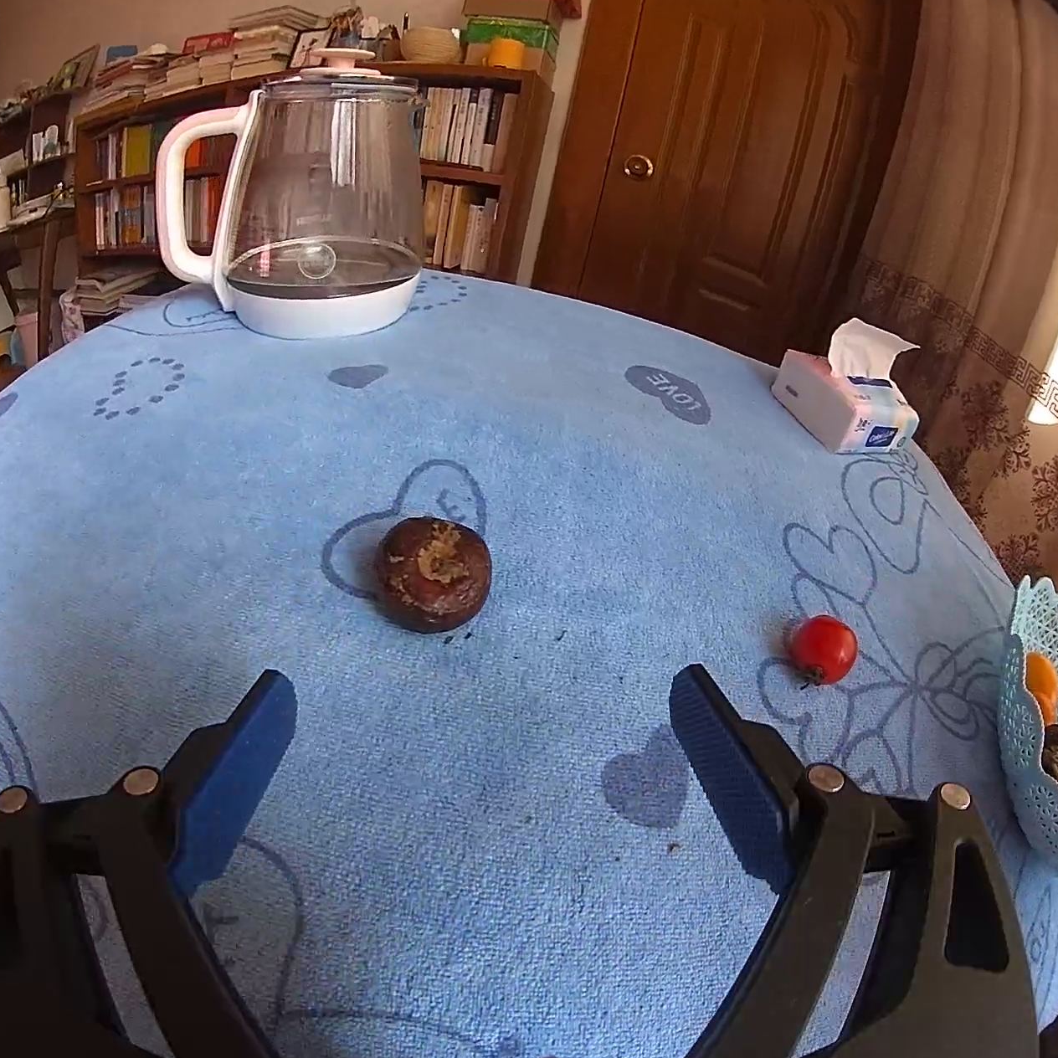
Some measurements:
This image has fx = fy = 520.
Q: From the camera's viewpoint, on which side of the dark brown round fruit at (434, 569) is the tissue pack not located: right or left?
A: left
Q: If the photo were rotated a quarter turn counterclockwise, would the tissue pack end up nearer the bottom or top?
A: top
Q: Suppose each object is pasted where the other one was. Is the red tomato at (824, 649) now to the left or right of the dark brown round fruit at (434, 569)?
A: left
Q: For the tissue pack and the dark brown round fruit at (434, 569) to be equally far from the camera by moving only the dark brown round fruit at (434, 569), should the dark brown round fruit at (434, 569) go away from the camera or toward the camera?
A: away from the camera
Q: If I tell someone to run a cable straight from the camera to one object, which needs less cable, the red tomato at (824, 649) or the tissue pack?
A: the red tomato
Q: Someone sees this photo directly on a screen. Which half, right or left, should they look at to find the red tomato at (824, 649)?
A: right
